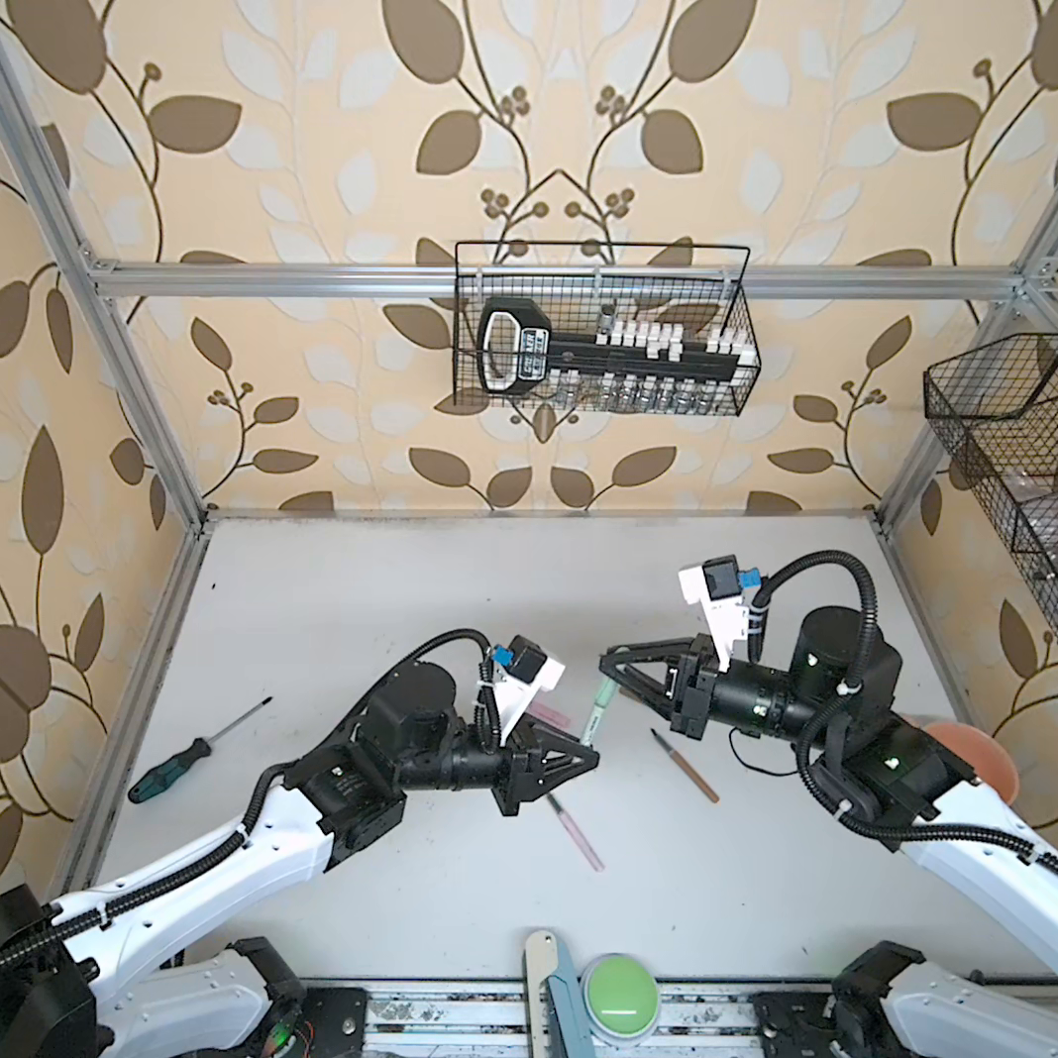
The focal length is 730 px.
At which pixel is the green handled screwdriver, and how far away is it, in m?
(177, 767), 0.920 m
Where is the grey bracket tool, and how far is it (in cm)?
(551, 982), 75.0 cm
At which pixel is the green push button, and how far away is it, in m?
(621, 994), 0.750 m
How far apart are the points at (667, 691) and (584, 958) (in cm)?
36.9
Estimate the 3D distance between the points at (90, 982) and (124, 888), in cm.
5.9
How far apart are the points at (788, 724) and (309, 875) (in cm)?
39.1
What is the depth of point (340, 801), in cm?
56.5
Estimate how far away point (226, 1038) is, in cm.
61.9
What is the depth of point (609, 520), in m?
1.222
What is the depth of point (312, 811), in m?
0.549
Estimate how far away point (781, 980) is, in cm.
78.7
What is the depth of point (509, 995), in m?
0.783
